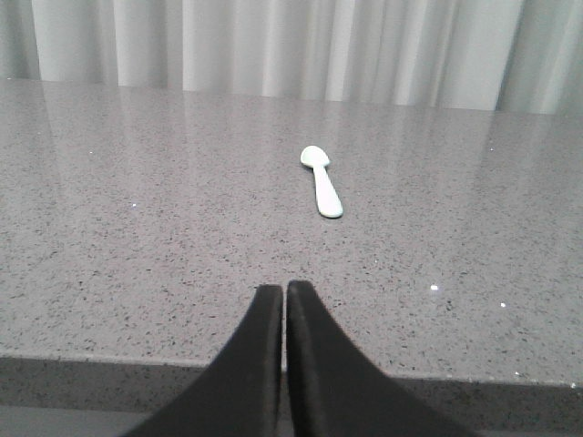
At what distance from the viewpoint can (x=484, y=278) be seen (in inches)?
13.13

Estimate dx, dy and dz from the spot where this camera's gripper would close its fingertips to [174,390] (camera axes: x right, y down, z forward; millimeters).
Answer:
(-58, 74, 129)

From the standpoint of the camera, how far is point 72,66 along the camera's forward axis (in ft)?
2.761

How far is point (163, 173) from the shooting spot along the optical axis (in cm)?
47.6

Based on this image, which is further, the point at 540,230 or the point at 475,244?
the point at 540,230

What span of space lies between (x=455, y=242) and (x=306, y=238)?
0.125 m

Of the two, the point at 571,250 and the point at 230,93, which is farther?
the point at 230,93

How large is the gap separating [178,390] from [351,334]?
10.4 cm

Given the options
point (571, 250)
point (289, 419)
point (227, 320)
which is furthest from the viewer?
point (571, 250)

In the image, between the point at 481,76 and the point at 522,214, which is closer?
the point at 522,214

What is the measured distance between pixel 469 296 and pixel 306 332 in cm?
25.7

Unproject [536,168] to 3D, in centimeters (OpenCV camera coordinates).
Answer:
(31.7, -3.9, 56.0)

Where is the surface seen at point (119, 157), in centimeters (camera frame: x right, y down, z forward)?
(-18.0, -4.9, 51.0)

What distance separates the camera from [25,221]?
1.206 ft

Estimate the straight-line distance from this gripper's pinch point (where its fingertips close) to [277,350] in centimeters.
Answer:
3.3

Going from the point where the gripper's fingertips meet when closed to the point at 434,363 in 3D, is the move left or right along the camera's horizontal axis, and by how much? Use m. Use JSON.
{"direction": "right", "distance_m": 0.087}

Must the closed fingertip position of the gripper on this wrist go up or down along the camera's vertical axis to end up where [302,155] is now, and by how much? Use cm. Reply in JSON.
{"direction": "up", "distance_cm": 8.3}

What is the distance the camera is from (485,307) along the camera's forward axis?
302 millimetres

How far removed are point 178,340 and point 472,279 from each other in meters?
0.213

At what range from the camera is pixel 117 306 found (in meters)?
0.281

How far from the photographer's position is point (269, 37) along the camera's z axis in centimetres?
79.7

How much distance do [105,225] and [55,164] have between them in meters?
0.156

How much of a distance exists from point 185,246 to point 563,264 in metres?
0.297

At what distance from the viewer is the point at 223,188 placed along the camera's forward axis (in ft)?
1.471

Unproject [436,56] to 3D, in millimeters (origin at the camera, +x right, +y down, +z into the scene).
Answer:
(289, -264, 834)

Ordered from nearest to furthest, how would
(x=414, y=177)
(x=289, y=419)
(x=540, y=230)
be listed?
(x=289, y=419) < (x=540, y=230) < (x=414, y=177)

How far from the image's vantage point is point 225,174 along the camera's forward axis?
1.587 feet
